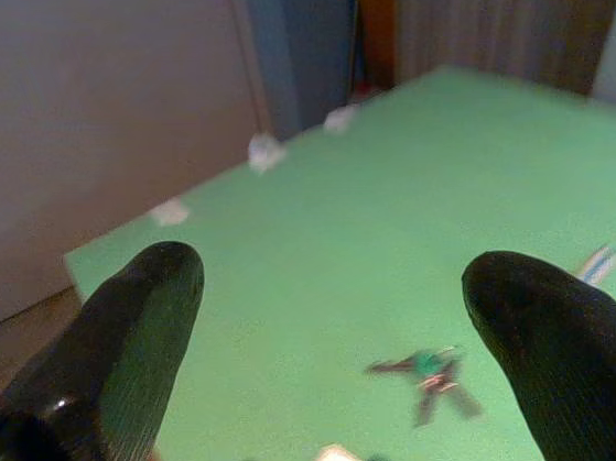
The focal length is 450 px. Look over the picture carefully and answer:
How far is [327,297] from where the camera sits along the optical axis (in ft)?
1.244

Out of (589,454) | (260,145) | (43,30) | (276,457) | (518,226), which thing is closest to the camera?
(589,454)

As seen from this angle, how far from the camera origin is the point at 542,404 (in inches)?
2.95

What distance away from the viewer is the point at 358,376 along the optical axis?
1.036 feet

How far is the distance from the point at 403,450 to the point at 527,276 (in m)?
0.229

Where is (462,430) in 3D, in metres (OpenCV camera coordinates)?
(0.096, 0.125, 0.278)

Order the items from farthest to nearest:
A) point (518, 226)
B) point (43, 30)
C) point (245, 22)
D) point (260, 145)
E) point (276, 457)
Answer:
point (245, 22) → point (43, 30) → point (260, 145) → point (518, 226) → point (276, 457)

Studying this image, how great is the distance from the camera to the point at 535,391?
0.077 metres

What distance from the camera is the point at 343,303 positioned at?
0.371 metres

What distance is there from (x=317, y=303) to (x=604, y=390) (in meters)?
0.317

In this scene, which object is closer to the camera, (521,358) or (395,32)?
(521,358)

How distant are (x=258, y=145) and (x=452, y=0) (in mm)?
537

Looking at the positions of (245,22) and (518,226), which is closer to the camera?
(518,226)

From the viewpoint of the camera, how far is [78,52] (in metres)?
0.877

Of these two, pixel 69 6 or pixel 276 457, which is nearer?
pixel 276 457

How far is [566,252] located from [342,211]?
0.209 meters

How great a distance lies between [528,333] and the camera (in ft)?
0.262

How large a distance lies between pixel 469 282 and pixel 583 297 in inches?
1.00

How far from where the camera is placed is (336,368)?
324 mm

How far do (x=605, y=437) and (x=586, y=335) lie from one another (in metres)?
0.014

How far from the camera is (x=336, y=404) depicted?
0.995ft

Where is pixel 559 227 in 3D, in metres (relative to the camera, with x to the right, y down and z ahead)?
(0.232, -0.003, 0.414)

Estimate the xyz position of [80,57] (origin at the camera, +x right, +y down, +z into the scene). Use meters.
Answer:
(-0.448, -0.342, 0.882)
